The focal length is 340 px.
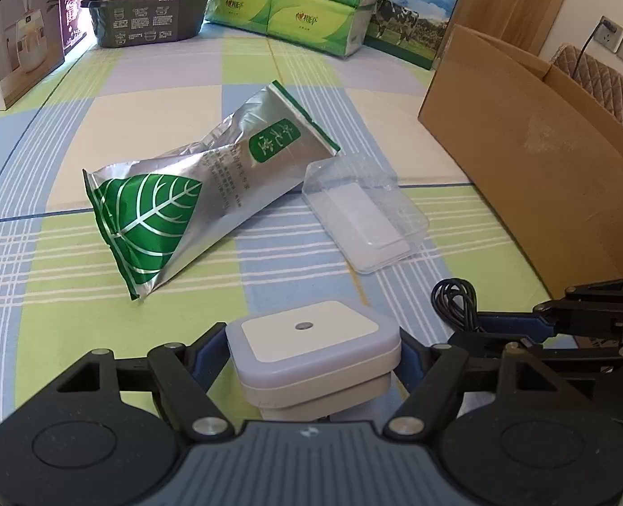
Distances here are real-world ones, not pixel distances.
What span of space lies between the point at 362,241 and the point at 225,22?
466 millimetres

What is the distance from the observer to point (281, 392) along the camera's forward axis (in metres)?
0.098

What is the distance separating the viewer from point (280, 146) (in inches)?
8.67

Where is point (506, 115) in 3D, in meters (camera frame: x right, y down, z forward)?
(0.172, -0.121, 0.241)

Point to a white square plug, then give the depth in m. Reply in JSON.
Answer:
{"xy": [310, 349], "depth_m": 0.107}

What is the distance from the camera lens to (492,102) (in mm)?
252

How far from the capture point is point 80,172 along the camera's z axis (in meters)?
0.217

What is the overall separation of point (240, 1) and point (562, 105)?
18.57 inches

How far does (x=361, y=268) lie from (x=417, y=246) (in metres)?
0.054

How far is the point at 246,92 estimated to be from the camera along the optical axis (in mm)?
324

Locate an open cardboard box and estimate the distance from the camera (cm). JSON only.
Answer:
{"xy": [540, 152], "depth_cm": 21.9}

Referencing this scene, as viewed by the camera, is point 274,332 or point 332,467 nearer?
point 332,467

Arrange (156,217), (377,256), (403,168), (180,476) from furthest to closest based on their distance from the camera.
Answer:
1. (403,168)
2. (377,256)
3. (156,217)
4. (180,476)

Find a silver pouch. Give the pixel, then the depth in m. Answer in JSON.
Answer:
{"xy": [198, 197], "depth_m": 0.182}

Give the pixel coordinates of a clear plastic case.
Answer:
(364, 214)

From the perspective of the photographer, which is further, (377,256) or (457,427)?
(377,256)

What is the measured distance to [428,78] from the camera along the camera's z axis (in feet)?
1.531

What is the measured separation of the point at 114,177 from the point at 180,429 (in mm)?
161

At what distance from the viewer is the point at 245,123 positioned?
8.25 inches

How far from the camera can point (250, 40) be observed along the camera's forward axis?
16.82 inches

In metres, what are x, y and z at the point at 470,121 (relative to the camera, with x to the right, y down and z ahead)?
(0.156, -0.129, 0.284)
